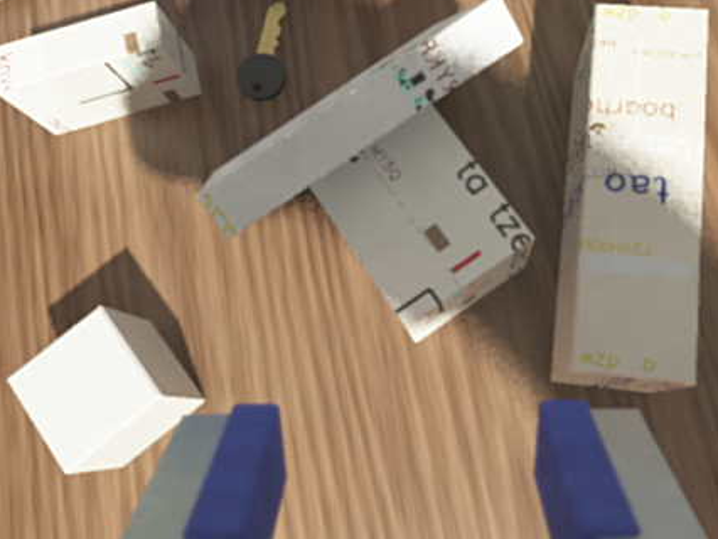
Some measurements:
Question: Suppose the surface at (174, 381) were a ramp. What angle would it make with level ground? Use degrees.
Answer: 90 degrees.

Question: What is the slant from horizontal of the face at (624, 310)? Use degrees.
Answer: 0 degrees.

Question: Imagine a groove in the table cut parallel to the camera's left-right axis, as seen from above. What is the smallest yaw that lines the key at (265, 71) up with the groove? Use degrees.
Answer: 78 degrees.

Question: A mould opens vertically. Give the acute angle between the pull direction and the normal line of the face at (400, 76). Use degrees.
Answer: 31 degrees.

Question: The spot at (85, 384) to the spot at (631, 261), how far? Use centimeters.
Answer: 17.0 cm.

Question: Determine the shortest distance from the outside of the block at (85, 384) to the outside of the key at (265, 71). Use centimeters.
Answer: 9.5 cm.

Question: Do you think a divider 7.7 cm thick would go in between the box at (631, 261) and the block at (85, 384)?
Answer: Yes.

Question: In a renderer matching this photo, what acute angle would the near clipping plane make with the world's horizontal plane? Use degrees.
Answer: 16 degrees.

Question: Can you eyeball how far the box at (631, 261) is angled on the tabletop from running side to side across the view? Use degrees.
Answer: 82 degrees.

